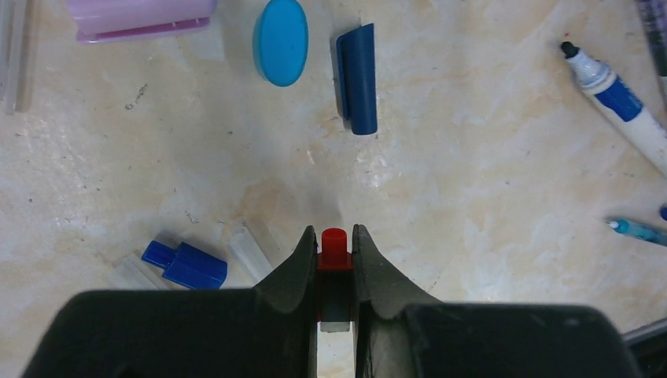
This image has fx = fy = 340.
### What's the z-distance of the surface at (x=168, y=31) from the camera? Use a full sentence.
In camera coordinates, the surface at (x=168, y=31) has a depth of 10.8 cm.

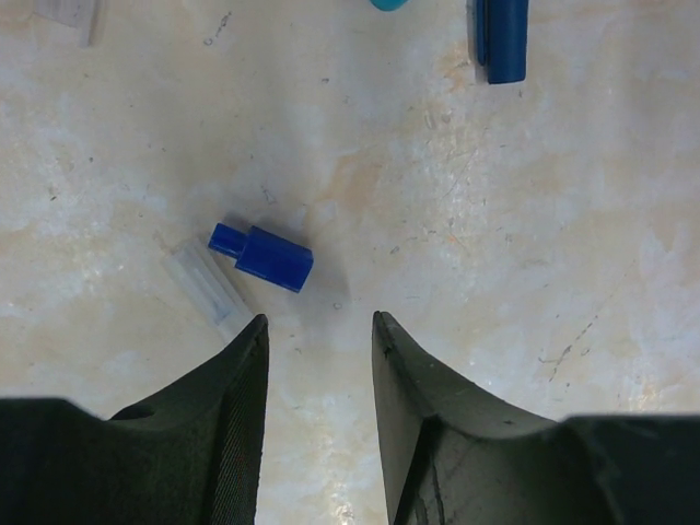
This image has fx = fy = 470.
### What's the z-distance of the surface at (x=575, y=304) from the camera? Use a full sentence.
In camera coordinates, the surface at (x=575, y=304) has a depth of 18.5 cm.

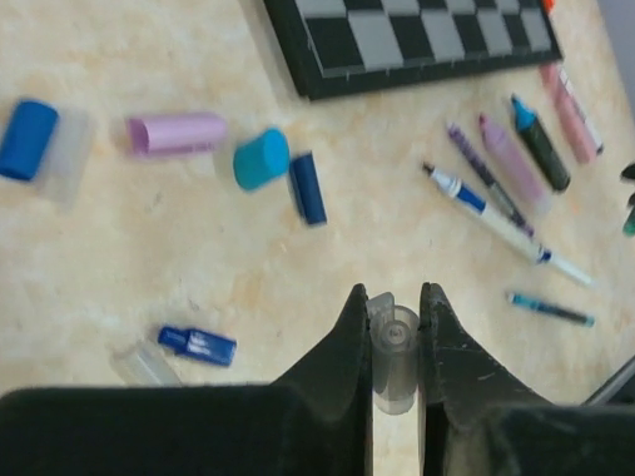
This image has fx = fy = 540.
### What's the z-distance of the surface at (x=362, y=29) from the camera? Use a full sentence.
In camera coordinates, the surface at (x=362, y=29) has a depth of 33.7 cm.

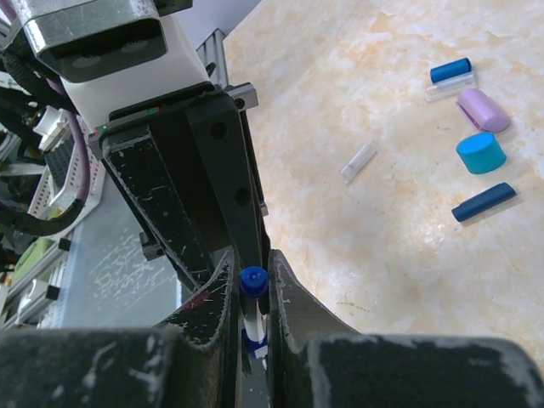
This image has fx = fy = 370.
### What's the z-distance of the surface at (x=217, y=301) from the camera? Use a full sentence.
In camera coordinates, the surface at (x=217, y=301) has a depth of 9.1 cm.

